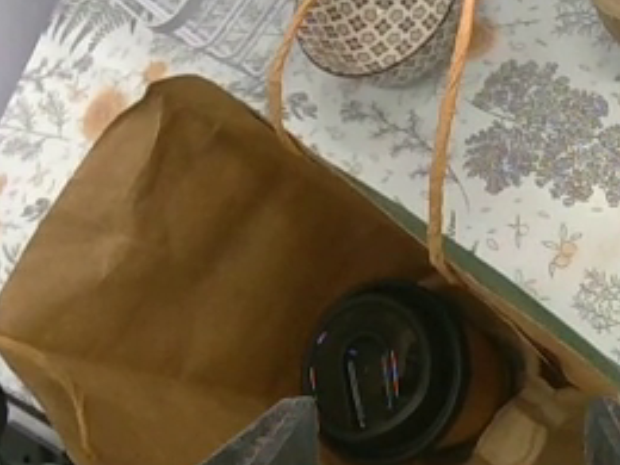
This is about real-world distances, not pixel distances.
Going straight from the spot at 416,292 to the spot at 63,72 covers 495 millimetres.
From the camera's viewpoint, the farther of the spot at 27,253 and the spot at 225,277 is the spot at 225,277.
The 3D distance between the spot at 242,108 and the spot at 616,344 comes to 259 millimetres.
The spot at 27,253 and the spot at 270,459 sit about 262 millimetres from each other.
